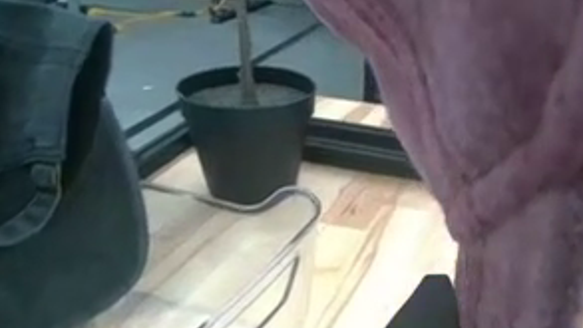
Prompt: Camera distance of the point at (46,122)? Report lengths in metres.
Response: Roughly 0.411 m from the viewpoint.

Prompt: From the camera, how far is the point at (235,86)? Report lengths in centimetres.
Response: Roughly 61.9 cm from the viewpoint.

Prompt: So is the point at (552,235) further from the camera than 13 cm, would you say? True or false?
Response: false

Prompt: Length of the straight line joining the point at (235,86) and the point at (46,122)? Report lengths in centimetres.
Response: Just about 23.2 cm.

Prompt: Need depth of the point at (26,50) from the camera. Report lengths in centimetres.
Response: Close to 41.7 cm.

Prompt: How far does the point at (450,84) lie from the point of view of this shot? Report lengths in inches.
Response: I'd say 2.8 in.

